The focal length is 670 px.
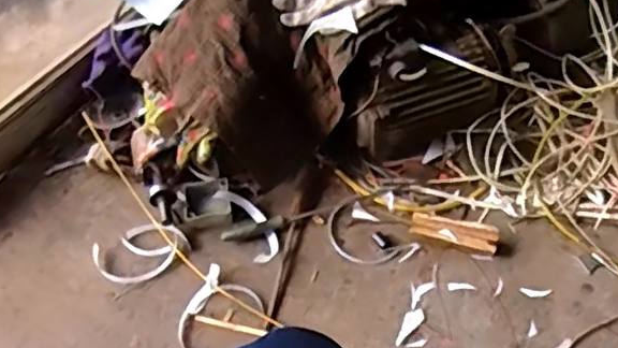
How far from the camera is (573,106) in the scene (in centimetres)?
109.9

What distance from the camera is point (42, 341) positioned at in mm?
995

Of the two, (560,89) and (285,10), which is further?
(560,89)

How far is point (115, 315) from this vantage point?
3.289ft

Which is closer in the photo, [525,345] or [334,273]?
[525,345]

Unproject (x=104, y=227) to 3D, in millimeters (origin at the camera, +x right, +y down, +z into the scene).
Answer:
(-329, 85, 1099)

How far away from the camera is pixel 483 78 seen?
104.3cm

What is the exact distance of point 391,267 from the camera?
1.018 m

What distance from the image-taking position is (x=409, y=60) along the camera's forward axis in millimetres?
1001

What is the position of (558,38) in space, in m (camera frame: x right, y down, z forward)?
(0.434, -0.236, 1.134)

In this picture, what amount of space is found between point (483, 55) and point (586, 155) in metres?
0.239

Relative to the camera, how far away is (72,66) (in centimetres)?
117.9

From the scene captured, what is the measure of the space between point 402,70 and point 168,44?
1.137 feet

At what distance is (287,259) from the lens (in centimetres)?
103.6

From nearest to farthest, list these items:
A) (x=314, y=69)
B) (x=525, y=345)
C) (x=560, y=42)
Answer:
(x=525, y=345)
(x=314, y=69)
(x=560, y=42)

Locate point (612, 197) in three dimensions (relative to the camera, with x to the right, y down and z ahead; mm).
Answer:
(472, 36, 1018)

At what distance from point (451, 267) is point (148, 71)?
53.2cm

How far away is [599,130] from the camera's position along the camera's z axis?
107.6cm

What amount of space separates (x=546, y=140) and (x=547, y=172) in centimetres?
6.0

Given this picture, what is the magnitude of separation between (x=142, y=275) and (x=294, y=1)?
48.0 cm

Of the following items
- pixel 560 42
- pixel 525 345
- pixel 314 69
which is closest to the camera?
pixel 525 345

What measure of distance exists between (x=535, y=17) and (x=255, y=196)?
1.828 ft

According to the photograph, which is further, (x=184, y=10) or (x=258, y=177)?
(x=258, y=177)
